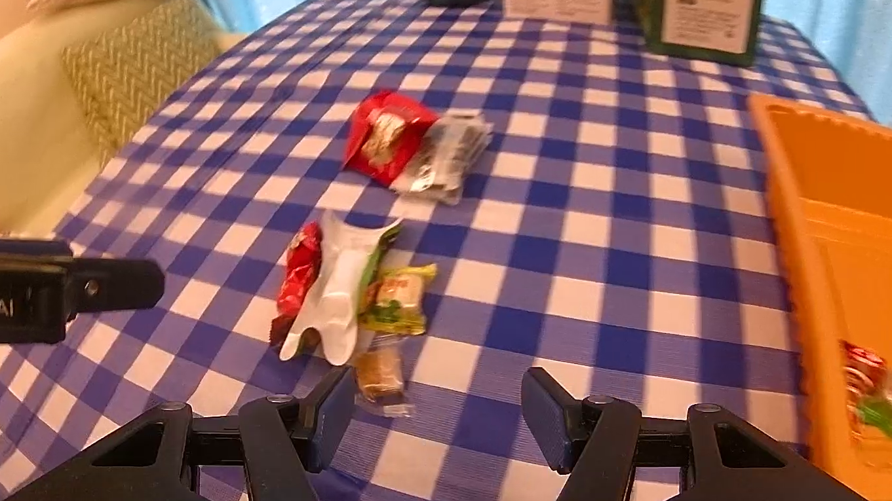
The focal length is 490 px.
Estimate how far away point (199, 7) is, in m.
1.182
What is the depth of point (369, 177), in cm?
35.2
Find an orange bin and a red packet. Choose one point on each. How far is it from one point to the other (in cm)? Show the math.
Orange bin: at (858, 254), depth ≈ 24.5 cm
Red packet: at (388, 124), depth ≈ 33.1 cm
Gap across the image ≈ 33.6 cm
Depth gap = 33.1 - 24.5 = 8.6 cm
Straight-line distance = √(gap across the image² + depth gap²) = √(33.6² + 8.6²) = 34.7 cm
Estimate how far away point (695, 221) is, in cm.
28.6
